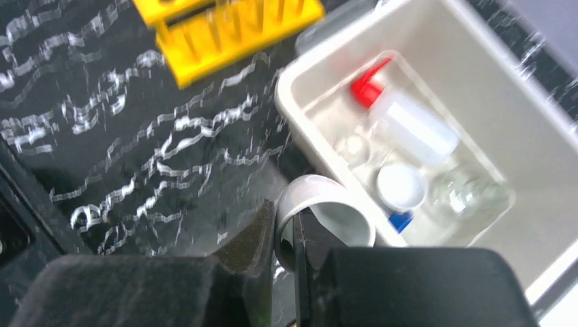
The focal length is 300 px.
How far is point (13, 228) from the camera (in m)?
0.353
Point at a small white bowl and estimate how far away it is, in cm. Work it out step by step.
Position in the image: (402, 187)
Edge pixels: (384, 165), (415, 206)
Apparent span = √((415 - 384)² + (206 - 165)²) = 51 px
Real span ≈ 7.0 cm
Distance = focal length · real span / apparent span = 300 · 7.0 / 51 = 41.2 cm
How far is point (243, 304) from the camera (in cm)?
4.8
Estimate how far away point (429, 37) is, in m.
0.338
